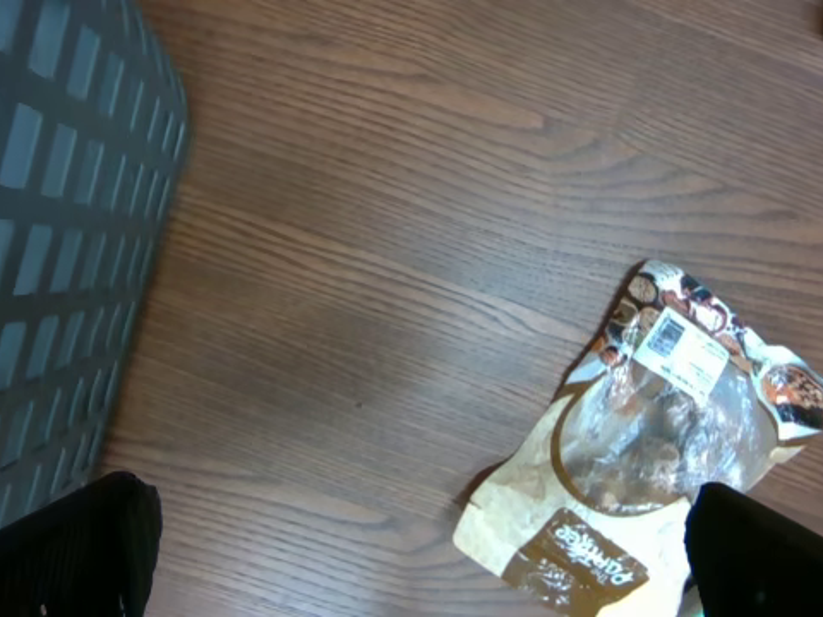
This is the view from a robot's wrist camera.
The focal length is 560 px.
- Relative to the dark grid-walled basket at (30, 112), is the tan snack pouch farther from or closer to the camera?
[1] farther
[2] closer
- 1
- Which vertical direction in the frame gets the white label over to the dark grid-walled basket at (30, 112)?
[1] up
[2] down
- 1
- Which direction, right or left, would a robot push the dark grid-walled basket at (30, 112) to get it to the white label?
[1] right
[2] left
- 1
